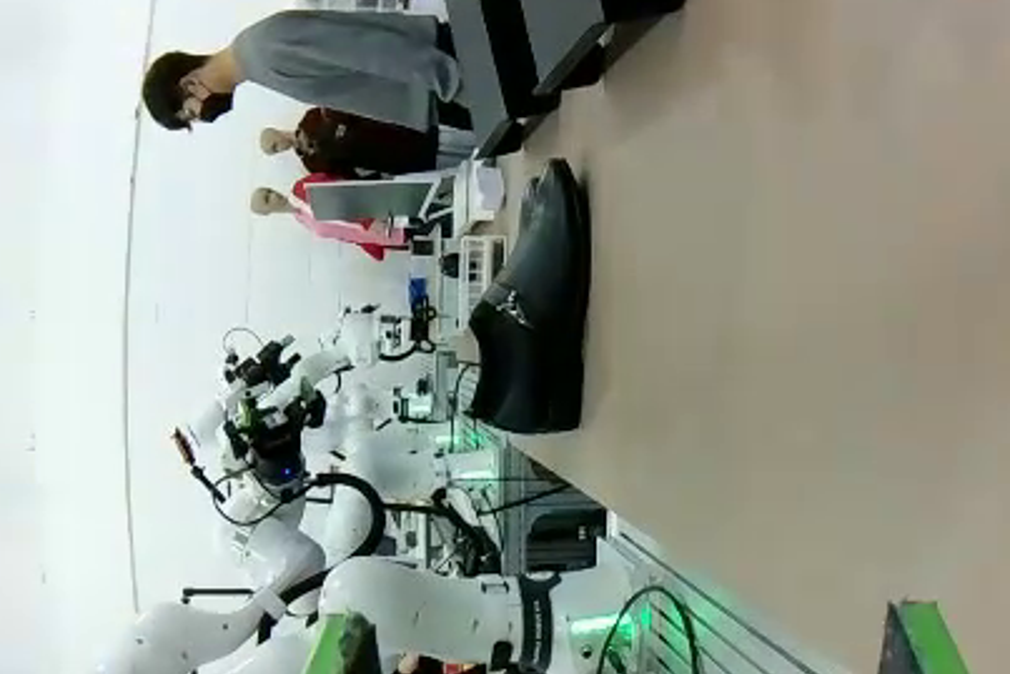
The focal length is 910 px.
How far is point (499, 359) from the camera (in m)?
0.873
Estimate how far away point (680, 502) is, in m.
0.620
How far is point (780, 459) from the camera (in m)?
0.480
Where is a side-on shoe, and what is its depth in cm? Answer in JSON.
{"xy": [527, 299], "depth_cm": 85.8}
